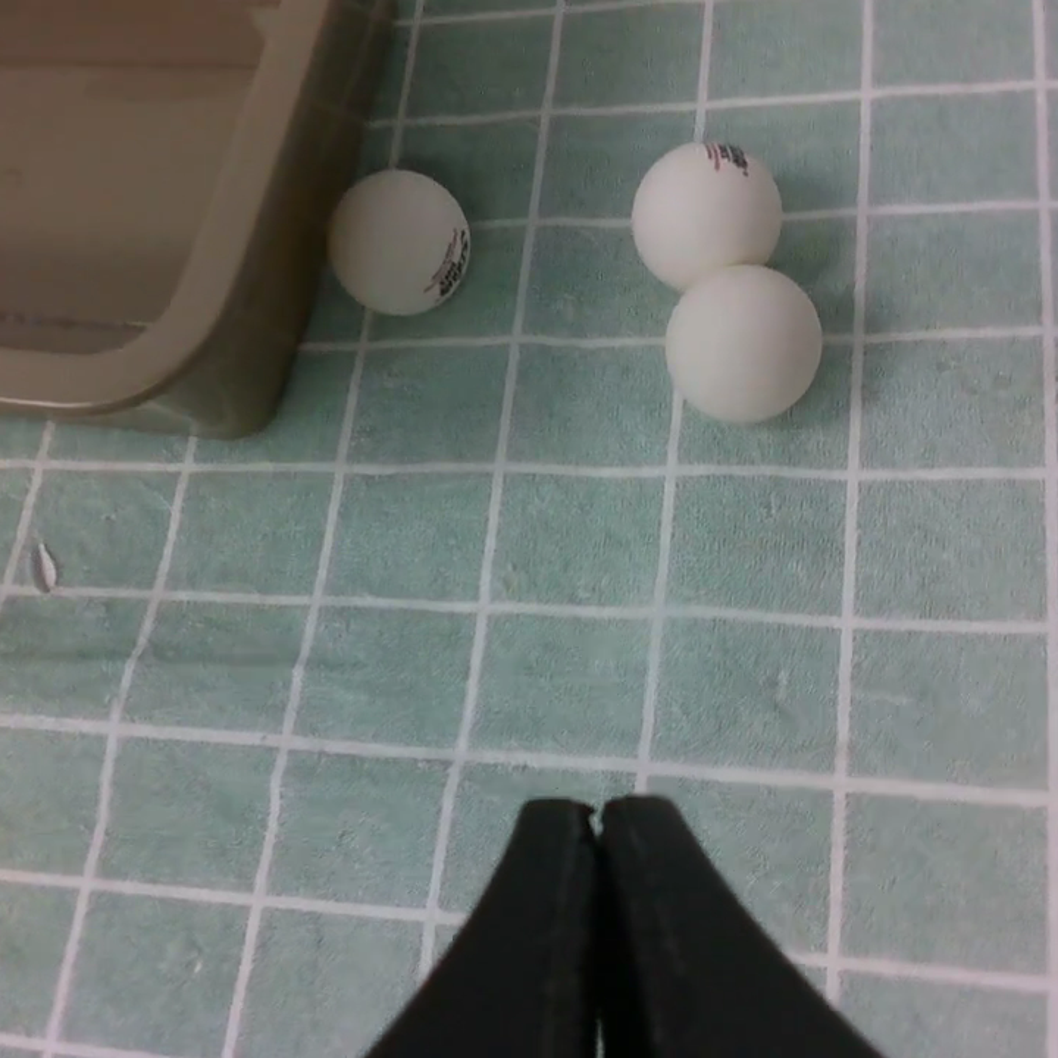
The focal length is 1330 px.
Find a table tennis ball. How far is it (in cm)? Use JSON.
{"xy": [396, 232], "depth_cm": 37.2}
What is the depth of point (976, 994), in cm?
29.5
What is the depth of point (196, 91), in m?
0.448
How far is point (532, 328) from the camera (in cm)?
38.8
